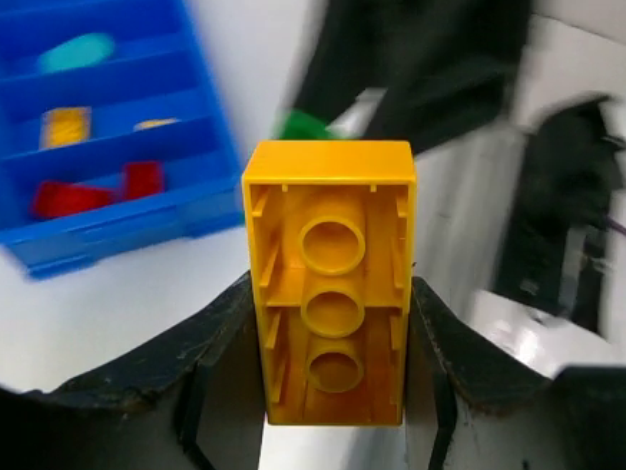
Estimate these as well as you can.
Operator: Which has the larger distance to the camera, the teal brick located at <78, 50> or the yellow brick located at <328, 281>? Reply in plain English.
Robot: Comparing the yellow brick located at <328, 281> and the teal brick located at <78, 50>, the more distant object is the teal brick.
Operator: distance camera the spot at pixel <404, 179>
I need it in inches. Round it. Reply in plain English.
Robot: The range from the camera to the spot at pixel <404, 179> is 4 in.
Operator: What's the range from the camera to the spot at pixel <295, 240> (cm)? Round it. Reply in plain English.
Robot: The range from the camera to the spot at pixel <295, 240> is 12 cm.
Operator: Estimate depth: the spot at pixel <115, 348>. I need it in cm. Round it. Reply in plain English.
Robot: In this image, the depth of the spot at pixel <115, 348> is roughly 47 cm.
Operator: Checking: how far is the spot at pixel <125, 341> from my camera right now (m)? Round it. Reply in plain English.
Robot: Relative to the camera, the spot at pixel <125, 341> sits at a depth of 0.47 m.
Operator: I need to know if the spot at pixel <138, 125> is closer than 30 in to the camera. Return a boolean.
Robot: true
